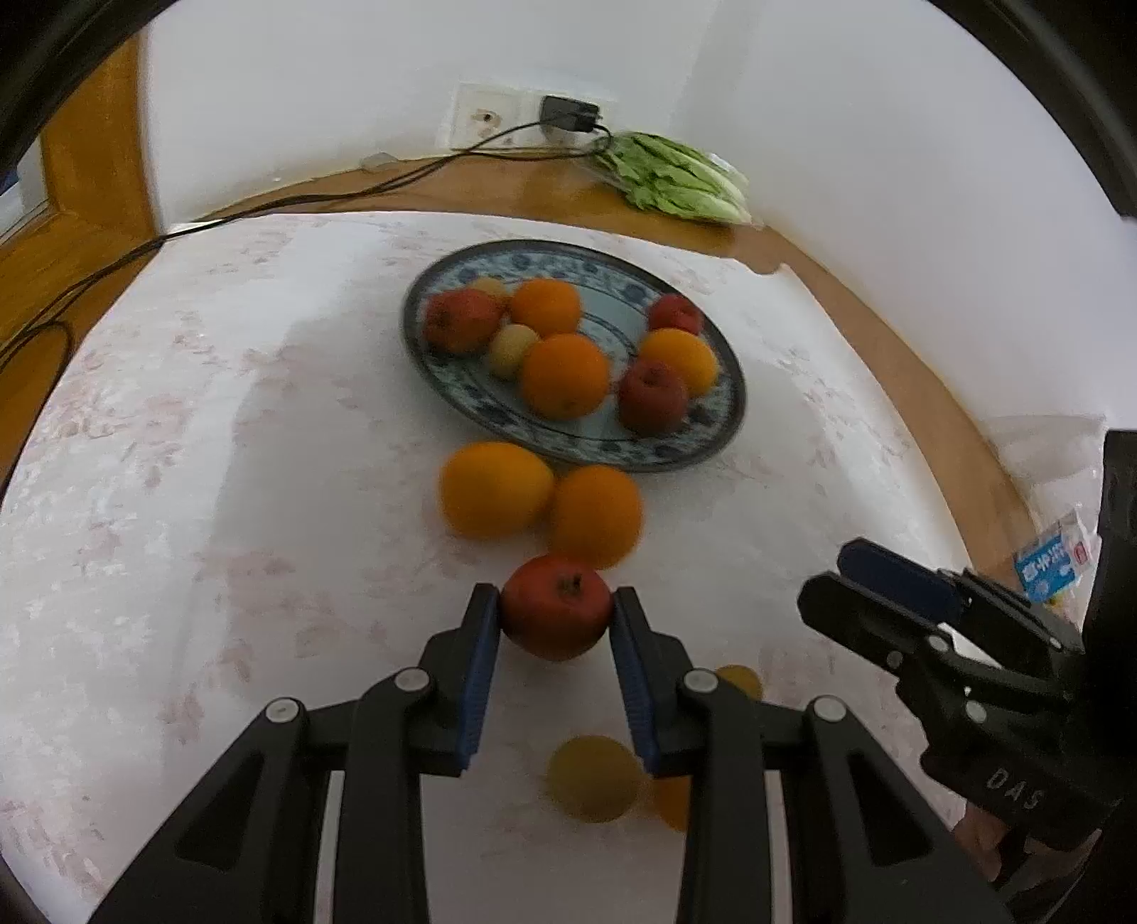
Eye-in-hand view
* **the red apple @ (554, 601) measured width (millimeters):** 28
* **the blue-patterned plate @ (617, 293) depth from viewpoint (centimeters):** 24.8
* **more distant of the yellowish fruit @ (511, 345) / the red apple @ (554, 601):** yellowish fruit
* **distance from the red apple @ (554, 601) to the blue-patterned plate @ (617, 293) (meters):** 0.210
